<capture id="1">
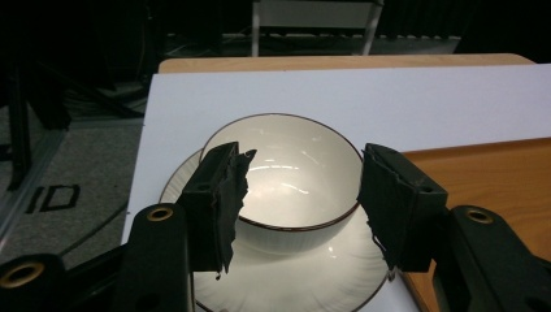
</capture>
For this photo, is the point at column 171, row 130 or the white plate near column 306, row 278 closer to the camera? white plate near column 306, row 278
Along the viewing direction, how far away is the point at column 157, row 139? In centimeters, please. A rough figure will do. 31
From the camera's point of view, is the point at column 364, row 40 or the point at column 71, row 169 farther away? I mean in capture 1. point at column 364, row 40
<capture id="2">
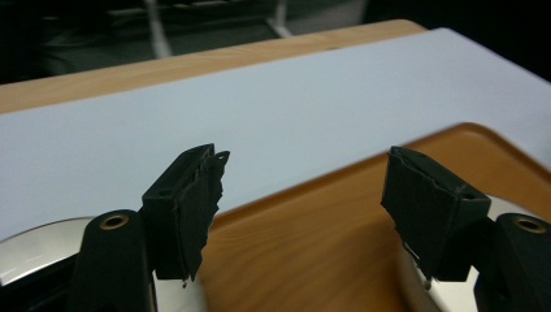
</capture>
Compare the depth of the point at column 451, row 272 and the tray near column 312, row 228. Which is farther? tray near column 312, row 228
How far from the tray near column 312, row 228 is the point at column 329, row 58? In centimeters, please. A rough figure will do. 31
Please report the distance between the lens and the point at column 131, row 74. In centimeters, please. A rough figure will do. 41
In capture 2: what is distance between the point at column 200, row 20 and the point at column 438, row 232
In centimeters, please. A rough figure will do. 206
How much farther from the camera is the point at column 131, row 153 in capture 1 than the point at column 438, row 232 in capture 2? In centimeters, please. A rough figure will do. 112
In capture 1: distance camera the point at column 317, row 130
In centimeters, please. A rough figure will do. 24
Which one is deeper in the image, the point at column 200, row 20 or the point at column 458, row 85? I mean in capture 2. point at column 200, row 20
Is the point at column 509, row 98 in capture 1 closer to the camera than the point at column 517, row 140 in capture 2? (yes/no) no
